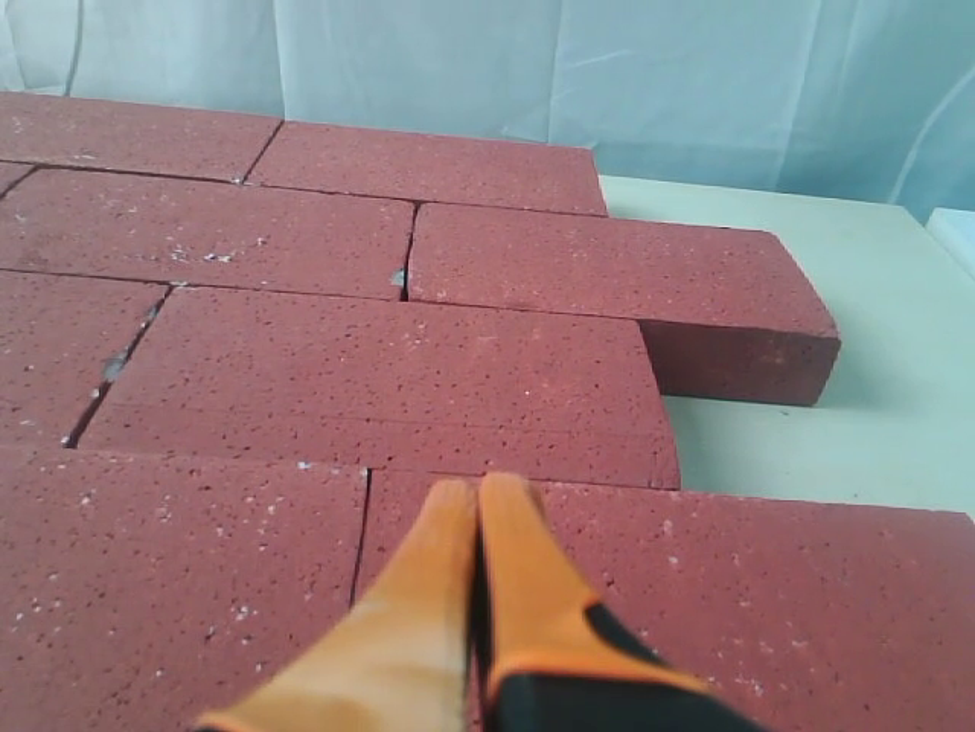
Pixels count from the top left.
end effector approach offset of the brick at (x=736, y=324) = 27.7 centimetres
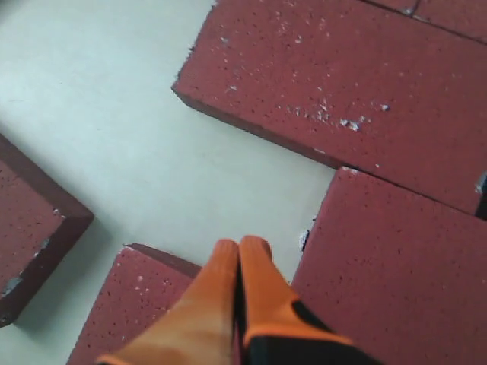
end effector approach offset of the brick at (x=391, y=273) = 11.3 centimetres
